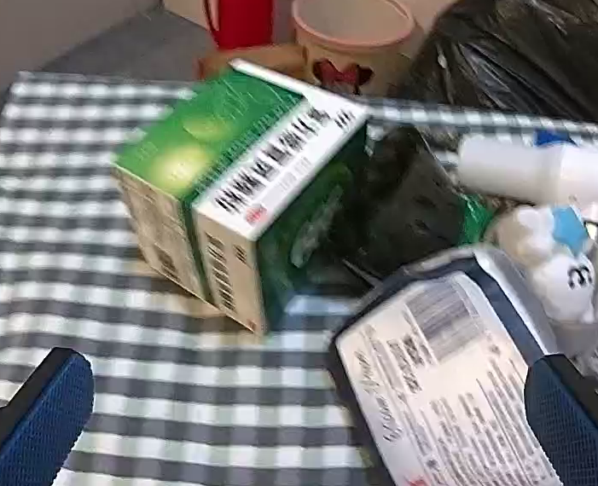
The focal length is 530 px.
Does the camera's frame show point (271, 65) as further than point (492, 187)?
Yes

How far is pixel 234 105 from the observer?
9.11 inches

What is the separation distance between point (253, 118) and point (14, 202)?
0.549 feet

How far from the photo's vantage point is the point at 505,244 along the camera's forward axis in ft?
0.825

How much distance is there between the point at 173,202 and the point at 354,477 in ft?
0.454

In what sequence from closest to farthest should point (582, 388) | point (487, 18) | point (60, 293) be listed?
point (582, 388), point (60, 293), point (487, 18)

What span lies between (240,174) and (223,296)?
61 mm

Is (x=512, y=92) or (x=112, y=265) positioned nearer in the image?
(x=112, y=265)

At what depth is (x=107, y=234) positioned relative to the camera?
0.277 metres

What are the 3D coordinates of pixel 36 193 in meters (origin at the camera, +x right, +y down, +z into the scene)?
(-0.159, -0.028, 0.291)

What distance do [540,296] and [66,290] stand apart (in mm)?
239

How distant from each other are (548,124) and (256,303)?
26.9cm

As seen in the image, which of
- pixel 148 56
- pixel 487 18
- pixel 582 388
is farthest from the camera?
pixel 148 56

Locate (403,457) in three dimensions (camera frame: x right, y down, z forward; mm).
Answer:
(40, 84, 192)

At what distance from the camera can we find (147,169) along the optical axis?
20.8cm

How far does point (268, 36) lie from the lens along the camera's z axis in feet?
3.374

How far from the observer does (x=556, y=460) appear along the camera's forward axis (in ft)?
0.294

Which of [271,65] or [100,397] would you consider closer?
[100,397]

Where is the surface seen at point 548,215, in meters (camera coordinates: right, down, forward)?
(0.125, -0.012, 0.243)

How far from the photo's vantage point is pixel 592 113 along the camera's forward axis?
0.723 m

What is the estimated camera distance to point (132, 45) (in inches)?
48.38

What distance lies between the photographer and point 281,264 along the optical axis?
0.219 m

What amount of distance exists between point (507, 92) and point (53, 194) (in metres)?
0.702
